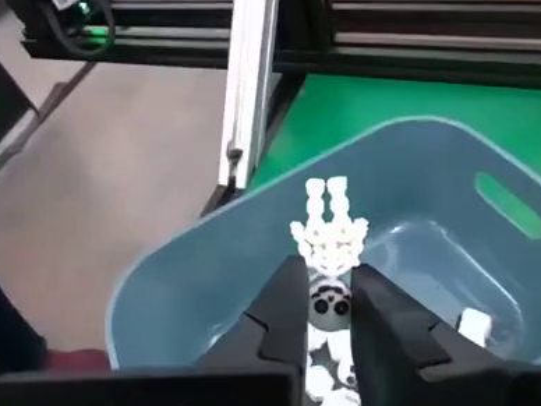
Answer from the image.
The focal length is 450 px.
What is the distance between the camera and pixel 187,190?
About 1.39 m.
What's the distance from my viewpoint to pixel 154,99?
About 1.76 m.
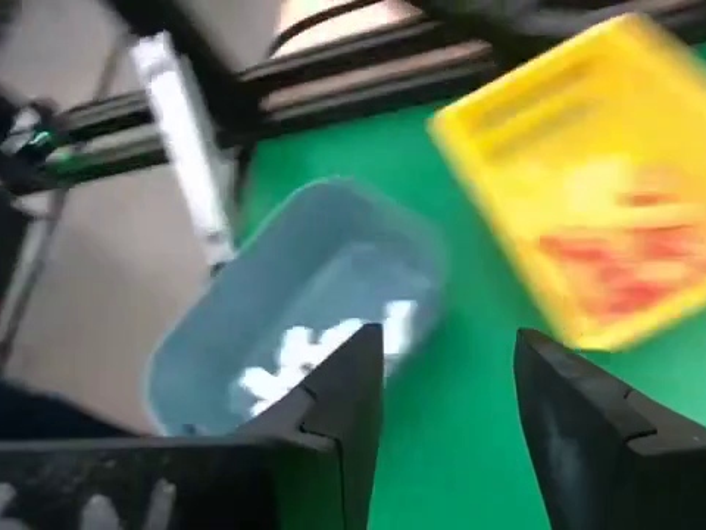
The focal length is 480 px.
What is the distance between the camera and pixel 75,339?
About 1.54 m.
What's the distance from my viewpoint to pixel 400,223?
About 0.24 m.
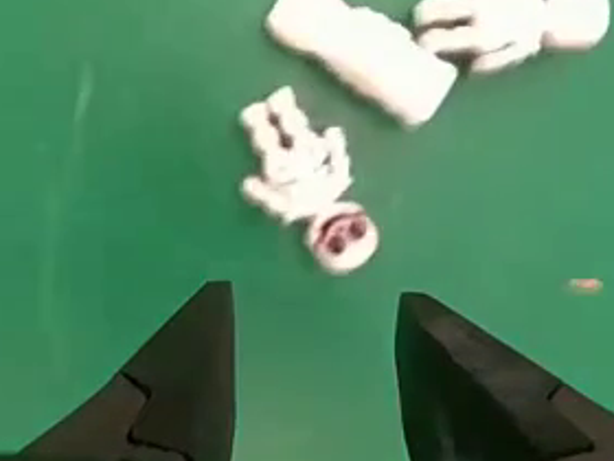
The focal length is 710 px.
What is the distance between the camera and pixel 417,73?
About 0.13 m.
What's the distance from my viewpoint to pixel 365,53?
About 0.13 m.
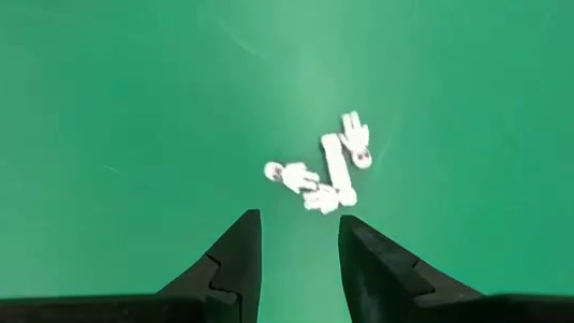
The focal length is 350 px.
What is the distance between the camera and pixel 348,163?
About 0.28 m.
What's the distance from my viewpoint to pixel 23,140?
About 0.26 m.
